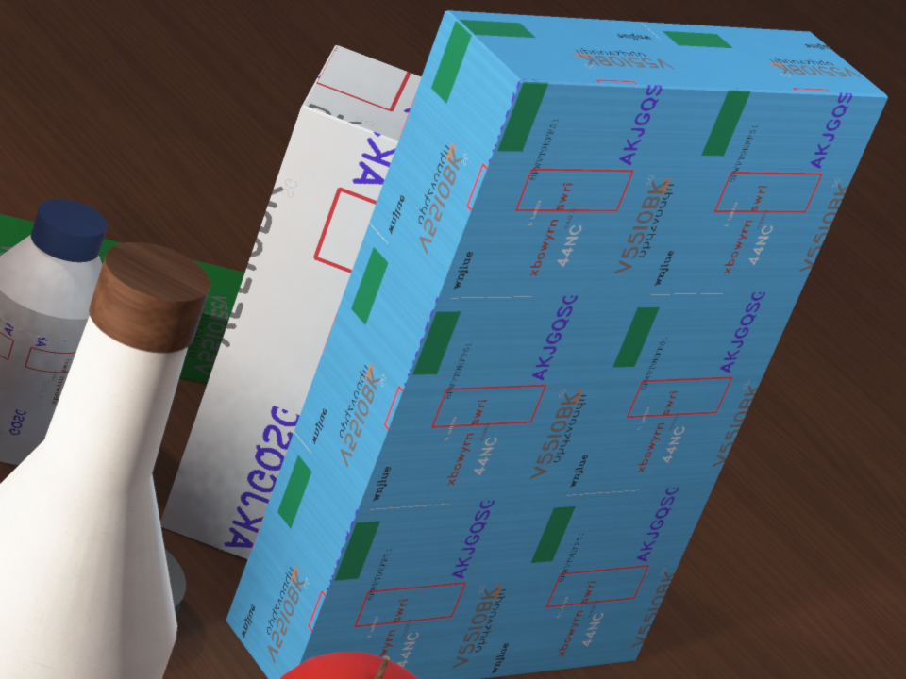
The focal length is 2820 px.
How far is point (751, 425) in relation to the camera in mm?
1478

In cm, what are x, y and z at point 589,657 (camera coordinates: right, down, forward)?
(5.9, 13.9, 123.0)

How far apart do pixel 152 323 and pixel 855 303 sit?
944mm

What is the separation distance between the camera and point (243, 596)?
3.813 ft

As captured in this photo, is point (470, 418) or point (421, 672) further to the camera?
point (421, 672)

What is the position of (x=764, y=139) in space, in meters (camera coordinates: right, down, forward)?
(0.121, -0.078, 1.093)

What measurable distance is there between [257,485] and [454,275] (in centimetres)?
19.5

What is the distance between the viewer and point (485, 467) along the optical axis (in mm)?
1119

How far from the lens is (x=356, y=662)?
1.058 meters

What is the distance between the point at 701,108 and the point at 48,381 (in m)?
0.318

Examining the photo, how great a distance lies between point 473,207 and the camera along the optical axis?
1.031 m

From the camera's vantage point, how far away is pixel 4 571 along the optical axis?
794 millimetres

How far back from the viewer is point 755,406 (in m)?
1.498

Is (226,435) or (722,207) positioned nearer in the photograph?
(722,207)

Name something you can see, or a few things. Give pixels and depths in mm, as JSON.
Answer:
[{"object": "bottle", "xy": [43, 318], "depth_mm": 1186}]

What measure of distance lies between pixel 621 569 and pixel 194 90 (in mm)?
516

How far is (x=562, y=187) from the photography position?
1.049 m

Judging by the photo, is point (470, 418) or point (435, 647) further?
point (435, 647)
